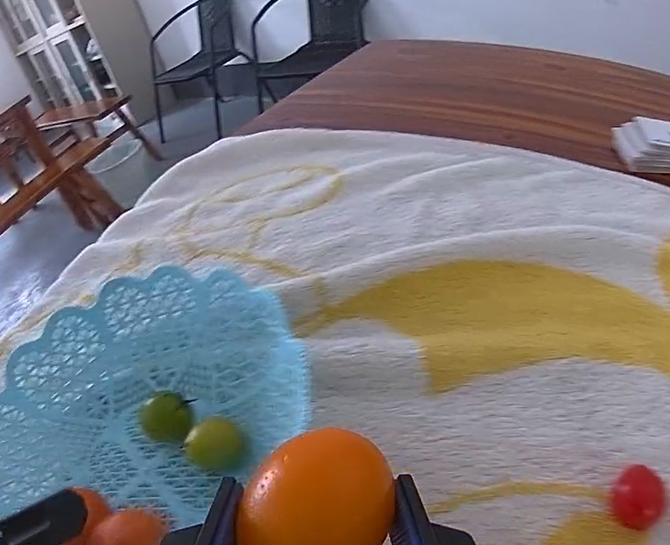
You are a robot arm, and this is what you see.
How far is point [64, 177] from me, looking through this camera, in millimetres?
1694
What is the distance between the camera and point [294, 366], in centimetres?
21.0
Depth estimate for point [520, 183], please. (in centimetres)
36.5
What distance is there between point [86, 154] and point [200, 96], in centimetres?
162.0
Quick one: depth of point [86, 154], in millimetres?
1741
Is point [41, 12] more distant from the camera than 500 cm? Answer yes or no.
no
